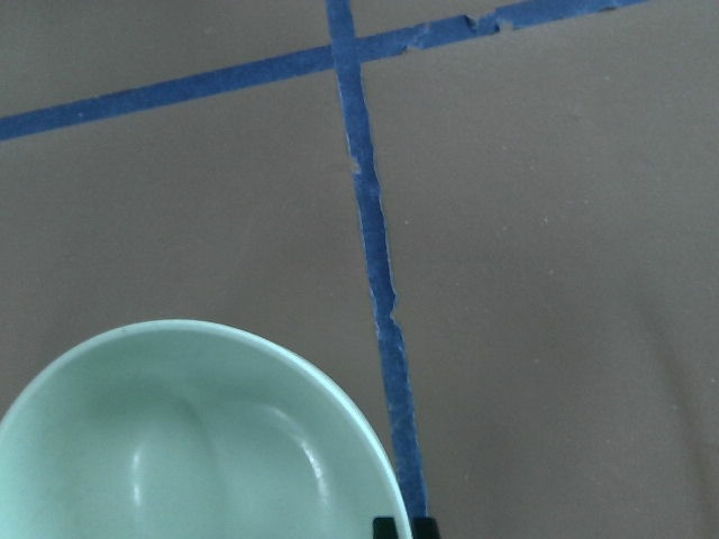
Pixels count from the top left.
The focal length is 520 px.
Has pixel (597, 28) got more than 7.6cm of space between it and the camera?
Yes
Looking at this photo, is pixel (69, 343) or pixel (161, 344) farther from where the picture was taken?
Pixel (69, 343)
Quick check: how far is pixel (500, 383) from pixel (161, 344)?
12.0cm
